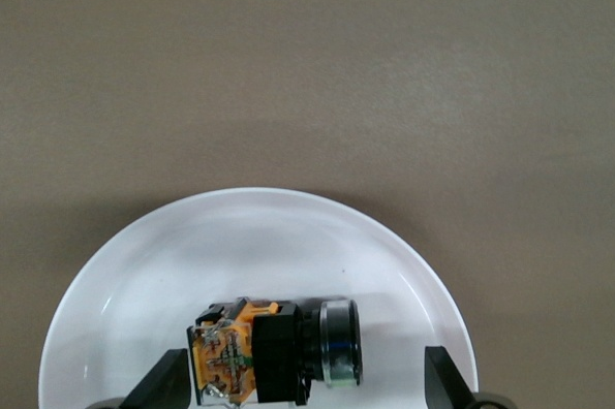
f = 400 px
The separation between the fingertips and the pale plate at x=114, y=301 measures 8.9 centimeters.
